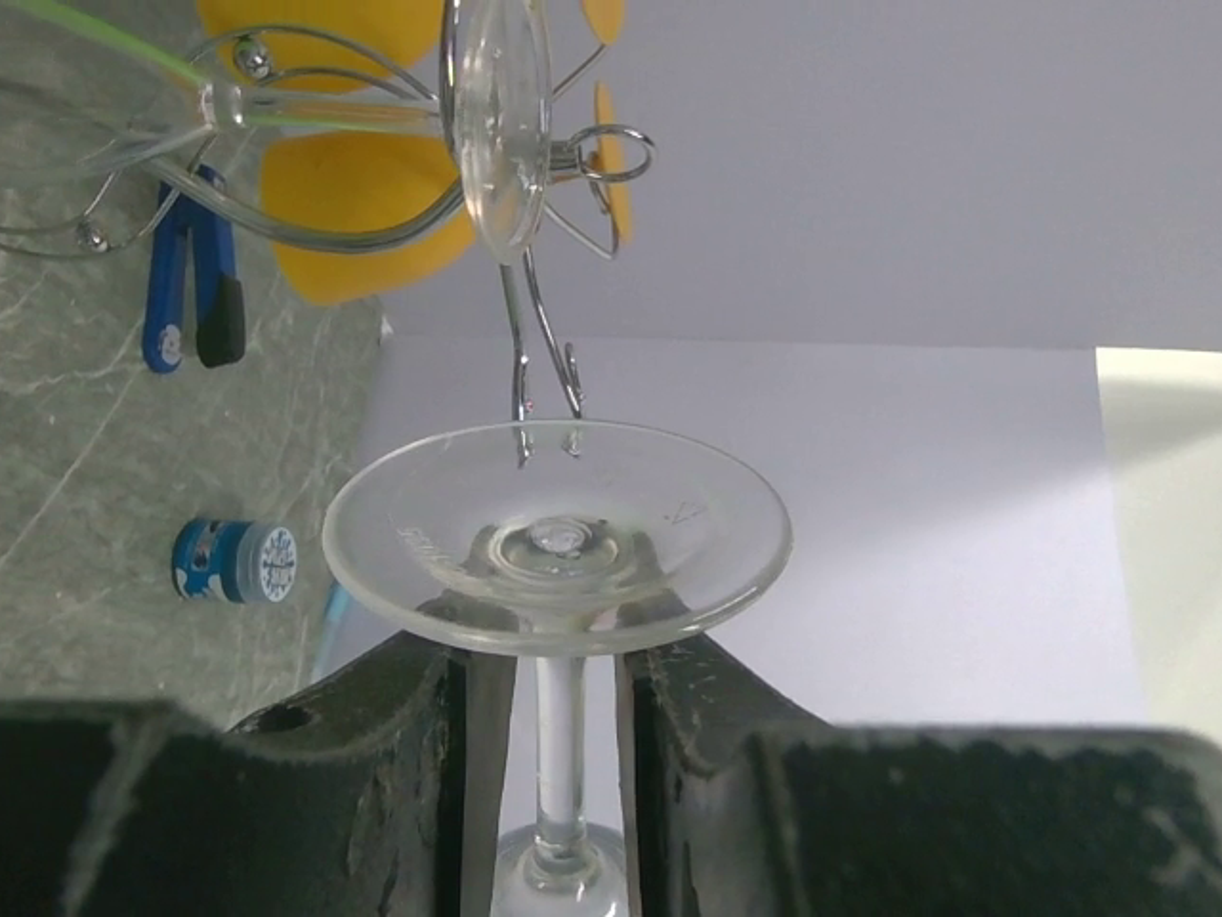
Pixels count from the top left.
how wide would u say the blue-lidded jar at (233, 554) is I'd estimate 0.059 m.
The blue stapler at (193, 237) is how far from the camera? It's about 0.584 m away.
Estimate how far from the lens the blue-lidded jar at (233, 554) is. 0.614 m, roughly.
